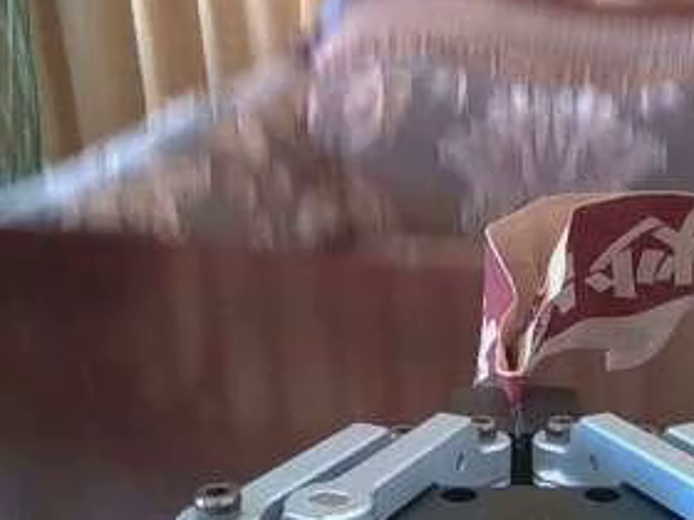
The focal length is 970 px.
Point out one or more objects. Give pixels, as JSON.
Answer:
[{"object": "wrapper", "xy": [618, 281]}]

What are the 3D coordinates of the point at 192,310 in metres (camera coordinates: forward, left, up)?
(0.421, 0.063, -0.021)

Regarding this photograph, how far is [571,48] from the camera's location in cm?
146.0

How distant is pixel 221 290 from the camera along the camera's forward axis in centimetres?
43.6

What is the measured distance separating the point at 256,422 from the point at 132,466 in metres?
0.042

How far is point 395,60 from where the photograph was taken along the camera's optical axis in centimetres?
142.9

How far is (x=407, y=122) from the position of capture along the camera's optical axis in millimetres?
1393

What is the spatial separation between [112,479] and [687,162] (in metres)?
1.101

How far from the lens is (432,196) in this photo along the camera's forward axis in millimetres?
1399

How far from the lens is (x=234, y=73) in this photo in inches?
96.57

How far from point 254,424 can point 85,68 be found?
2.470 metres

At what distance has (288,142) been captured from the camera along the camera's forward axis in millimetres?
1463

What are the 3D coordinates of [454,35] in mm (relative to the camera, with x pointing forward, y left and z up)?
(1499, -172, 354)

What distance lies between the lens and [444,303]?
404 mm
